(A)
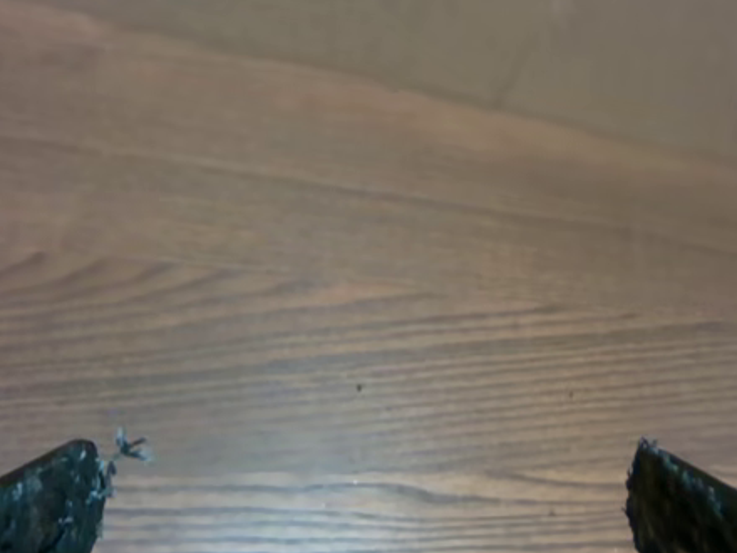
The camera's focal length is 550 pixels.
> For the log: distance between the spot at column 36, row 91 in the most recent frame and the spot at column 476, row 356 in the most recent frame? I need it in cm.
33.8
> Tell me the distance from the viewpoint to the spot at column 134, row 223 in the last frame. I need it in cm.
31.9
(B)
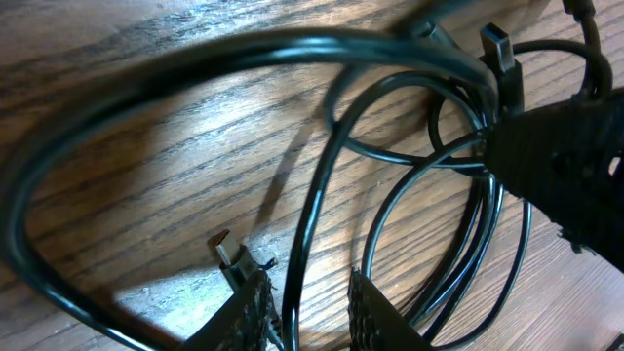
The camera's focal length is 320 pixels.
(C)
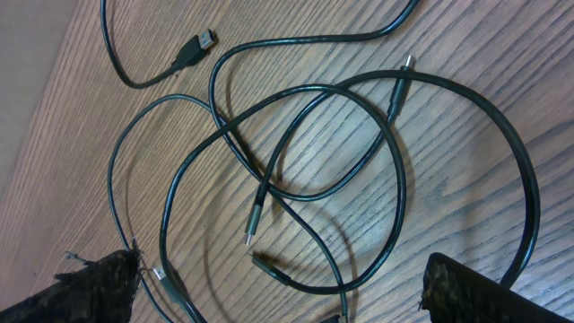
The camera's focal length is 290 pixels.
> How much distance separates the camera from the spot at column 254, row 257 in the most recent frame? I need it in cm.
23.4
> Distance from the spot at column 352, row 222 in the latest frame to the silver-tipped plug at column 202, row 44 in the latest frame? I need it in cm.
18.0
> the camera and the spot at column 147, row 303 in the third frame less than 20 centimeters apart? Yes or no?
no
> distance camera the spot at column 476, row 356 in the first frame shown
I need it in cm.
33.6
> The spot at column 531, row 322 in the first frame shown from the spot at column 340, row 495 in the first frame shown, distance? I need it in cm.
18.4
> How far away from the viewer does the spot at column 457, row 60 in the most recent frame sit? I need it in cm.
16.8
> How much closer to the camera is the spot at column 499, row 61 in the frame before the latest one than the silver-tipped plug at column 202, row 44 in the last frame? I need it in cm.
12.6
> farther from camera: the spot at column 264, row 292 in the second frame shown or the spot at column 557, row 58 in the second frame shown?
spot at column 557, row 58 in the second frame shown
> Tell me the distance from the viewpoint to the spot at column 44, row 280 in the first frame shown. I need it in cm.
27.8
